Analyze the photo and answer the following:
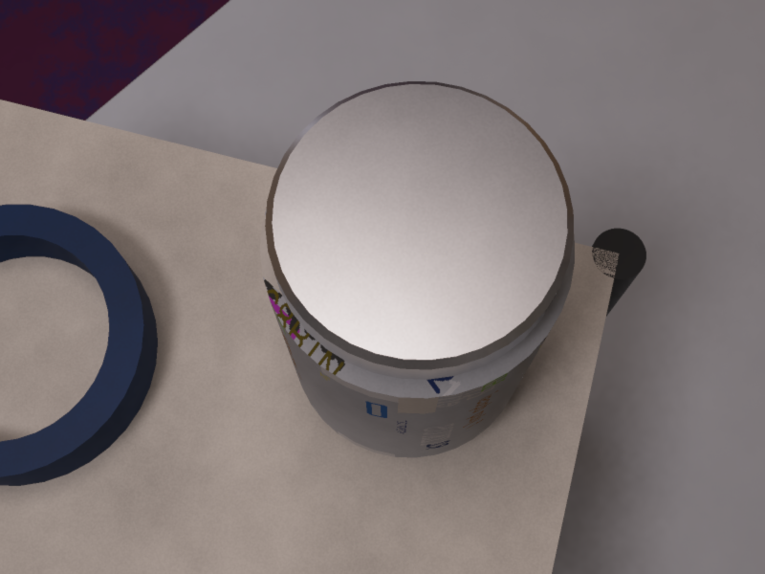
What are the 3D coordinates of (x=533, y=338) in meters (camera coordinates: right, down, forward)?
(0.039, 0.013, 0.268)

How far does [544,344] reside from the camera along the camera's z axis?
388 mm

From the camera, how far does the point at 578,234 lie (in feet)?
2.28

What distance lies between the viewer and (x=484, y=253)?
0.26m

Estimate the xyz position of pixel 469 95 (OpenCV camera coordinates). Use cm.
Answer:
(2.3, -5.0, 26.9)

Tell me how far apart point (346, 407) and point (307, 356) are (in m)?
0.04

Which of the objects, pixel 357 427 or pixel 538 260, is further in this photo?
pixel 357 427

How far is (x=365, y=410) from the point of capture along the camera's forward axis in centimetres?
29.6

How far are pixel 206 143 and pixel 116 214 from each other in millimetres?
321

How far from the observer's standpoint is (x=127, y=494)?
14.62 inches

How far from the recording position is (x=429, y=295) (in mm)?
253

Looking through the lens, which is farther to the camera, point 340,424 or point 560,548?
point 560,548

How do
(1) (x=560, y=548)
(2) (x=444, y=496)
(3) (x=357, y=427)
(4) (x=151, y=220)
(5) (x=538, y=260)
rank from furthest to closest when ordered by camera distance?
(1) (x=560, y=548), (4) (x=151, y=220), (2) (x=444, y=496), (3) (x=357, y=427), (5) (x=538, y=260)

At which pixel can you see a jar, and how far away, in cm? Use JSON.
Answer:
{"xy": [416, 262], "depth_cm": 25.5}

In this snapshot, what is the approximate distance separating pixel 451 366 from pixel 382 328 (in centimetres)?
1.9

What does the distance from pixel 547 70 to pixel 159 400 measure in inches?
17.71

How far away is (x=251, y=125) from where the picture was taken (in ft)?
2.36

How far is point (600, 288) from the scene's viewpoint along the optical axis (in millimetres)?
394
